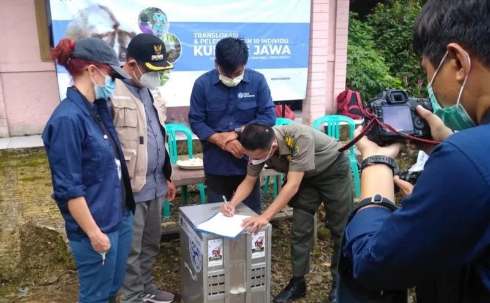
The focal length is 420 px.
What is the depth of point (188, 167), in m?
3.666
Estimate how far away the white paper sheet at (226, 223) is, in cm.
253.3
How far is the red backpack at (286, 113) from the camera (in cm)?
560.2
